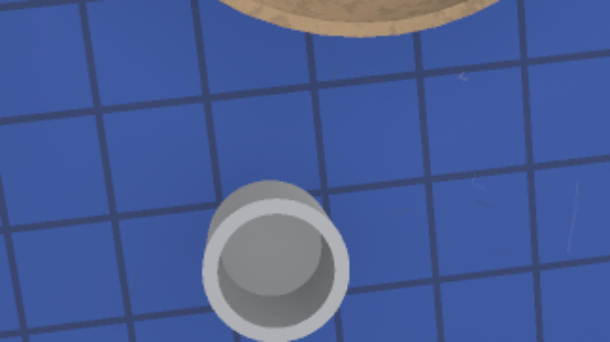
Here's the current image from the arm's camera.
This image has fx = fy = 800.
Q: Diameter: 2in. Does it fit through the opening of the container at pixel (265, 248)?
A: no
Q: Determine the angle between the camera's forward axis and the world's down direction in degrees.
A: 8
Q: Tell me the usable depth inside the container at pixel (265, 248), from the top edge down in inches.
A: 1
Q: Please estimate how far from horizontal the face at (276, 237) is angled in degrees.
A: 0
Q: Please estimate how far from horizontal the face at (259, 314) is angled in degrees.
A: 90
